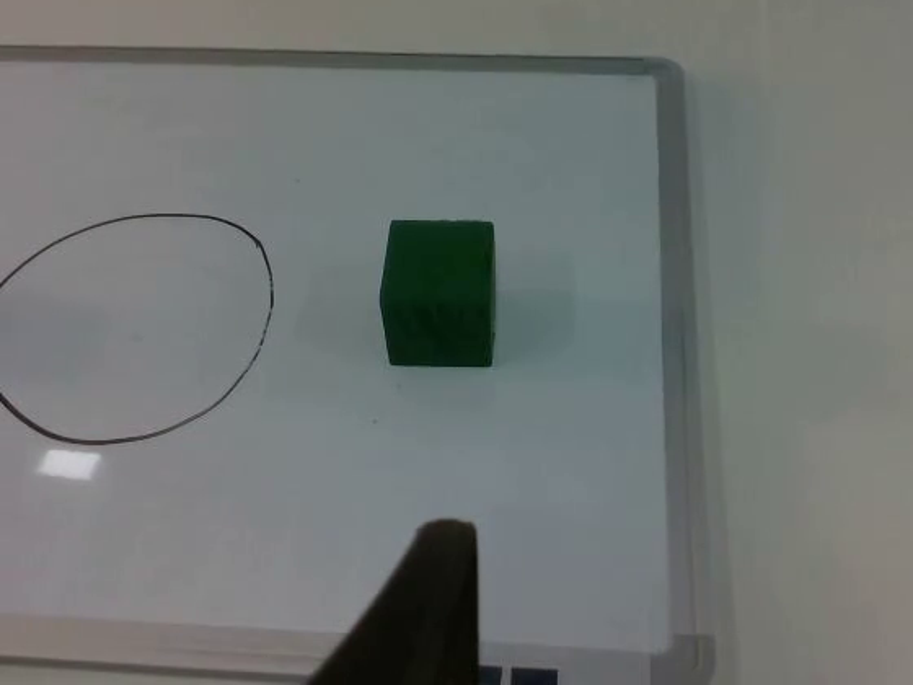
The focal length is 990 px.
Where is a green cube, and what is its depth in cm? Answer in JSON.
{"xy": [437, 296], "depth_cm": 43.4}
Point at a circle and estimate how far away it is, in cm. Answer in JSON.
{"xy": [132, 327], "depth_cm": 49.7}
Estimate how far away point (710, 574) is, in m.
0.403
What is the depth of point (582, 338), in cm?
48.3
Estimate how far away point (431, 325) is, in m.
0.445
